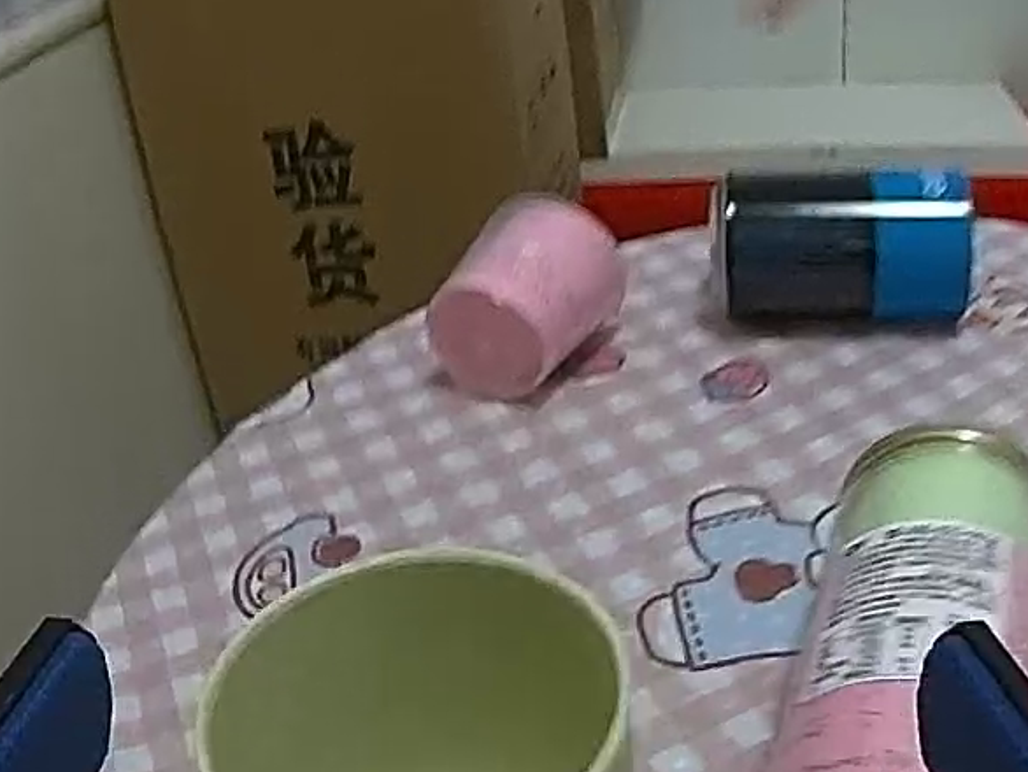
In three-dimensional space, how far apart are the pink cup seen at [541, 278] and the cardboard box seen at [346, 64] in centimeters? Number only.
72.6
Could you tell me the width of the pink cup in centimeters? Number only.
6.1
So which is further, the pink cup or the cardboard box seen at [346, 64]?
cardboard box
